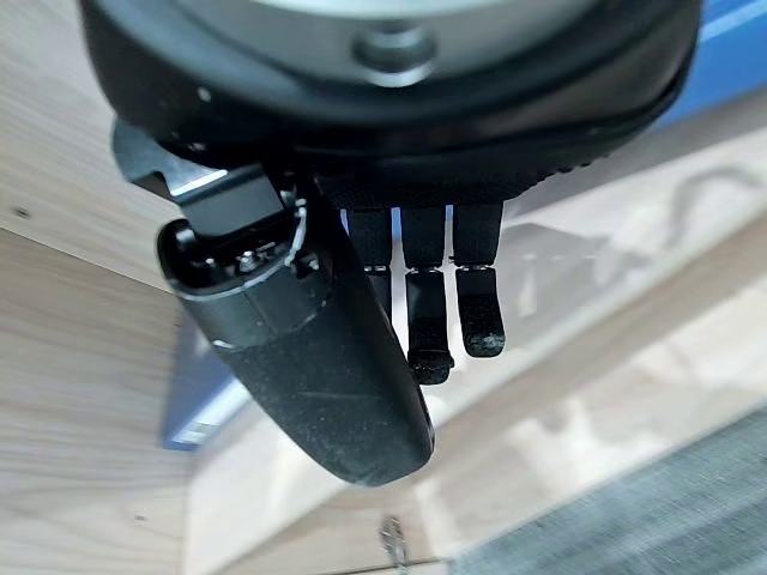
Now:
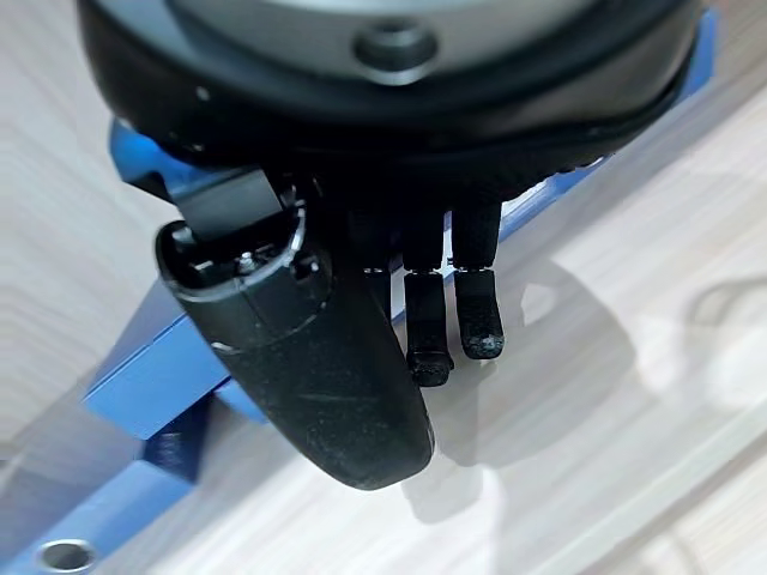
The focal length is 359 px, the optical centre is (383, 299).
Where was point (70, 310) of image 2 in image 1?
hidden
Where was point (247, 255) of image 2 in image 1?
on the gripper
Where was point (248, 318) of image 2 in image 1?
on the gripper
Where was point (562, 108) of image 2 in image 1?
on the gripper
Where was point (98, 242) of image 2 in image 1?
hidden
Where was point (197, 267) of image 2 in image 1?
on the gripper
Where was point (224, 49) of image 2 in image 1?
on the gripper
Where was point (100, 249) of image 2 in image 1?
hidden
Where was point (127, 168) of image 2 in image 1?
on the gripper
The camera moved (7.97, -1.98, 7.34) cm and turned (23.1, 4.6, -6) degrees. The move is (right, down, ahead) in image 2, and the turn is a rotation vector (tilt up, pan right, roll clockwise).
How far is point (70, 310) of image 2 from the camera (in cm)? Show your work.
In image 1: hidden, so can't triangulate
Depth ≈ 34.2 cm
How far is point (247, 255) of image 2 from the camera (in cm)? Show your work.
In image 1: it moves with the camera, so can't triangulate
Depth ≈ 5.7 cm
